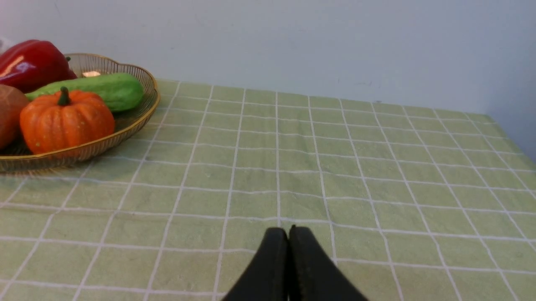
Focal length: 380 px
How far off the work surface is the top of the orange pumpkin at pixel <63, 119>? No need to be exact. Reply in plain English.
Measured up from the work surface, the highest point of the orange pumpkin at pixel <63, 119> is at 6 cm.
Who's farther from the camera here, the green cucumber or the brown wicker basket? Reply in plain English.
Seen from the camera, of the green cucumber and the brown wicker basket the further one is the green cucumber.
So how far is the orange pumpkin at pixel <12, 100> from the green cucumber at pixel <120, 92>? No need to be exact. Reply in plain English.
Measured in 3D, the distance from the orange pumpkin at pixel <12, 100> to the green cucumber at pixel <120, 92> is 11 cm.
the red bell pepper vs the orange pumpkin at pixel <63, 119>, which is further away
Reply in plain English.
Checking the red bell pepper against the orange pumpkin at pixel <63, 119>, the farther from the camera turns out to be the red bell pepper.
